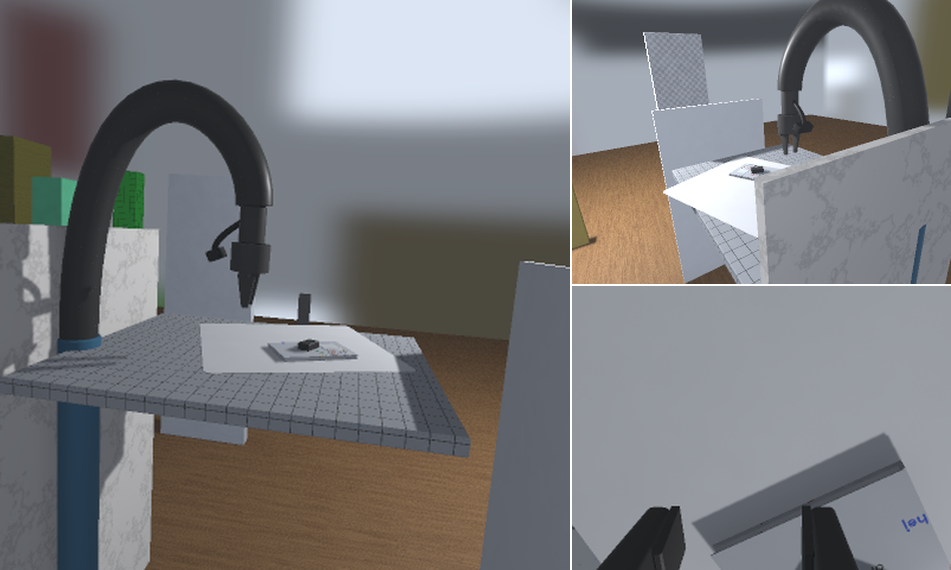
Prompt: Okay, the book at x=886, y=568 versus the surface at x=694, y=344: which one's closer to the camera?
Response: The surface at x=694, y=344.

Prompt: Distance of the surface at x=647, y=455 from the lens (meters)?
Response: Roughly 0.224 m.

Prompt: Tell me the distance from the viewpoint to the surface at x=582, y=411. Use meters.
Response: Roughly 0.215 m.

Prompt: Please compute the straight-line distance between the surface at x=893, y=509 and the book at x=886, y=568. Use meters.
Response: Roughly 0.041 m.

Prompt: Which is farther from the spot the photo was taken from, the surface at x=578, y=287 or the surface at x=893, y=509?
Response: The surface at x=893, y=509.

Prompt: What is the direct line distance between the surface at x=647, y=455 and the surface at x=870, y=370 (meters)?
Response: Roughly 0.122 m.

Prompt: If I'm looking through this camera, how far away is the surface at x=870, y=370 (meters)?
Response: Roughly 0.202 m.

